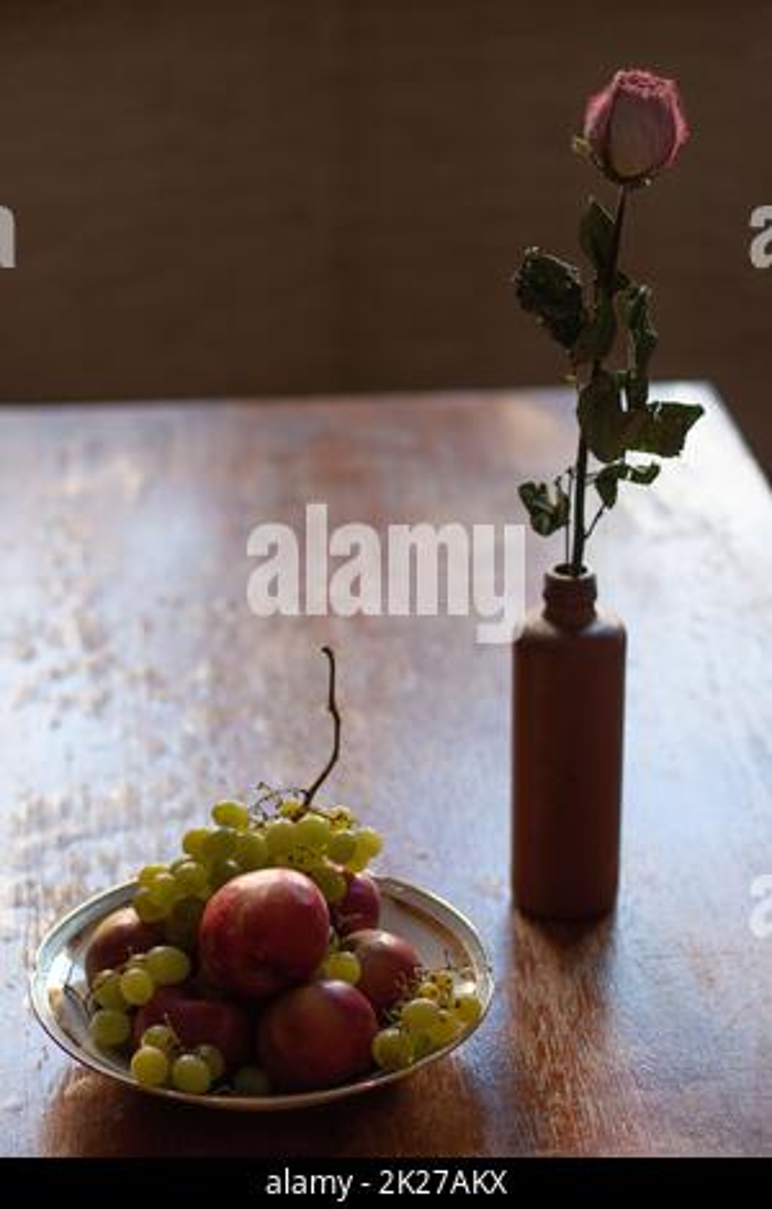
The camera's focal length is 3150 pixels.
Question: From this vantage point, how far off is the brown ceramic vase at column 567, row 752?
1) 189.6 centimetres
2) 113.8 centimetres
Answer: 1

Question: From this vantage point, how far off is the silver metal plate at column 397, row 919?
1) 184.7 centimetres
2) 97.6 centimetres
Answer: 1

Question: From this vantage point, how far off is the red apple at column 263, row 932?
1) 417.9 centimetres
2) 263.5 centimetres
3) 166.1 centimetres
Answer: 3

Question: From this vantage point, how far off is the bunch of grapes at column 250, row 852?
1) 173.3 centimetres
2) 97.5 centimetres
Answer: 1

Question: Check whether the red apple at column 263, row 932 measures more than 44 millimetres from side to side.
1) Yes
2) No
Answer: 1

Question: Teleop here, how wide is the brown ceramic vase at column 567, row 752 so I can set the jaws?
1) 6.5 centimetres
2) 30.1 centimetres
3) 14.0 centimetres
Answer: 1

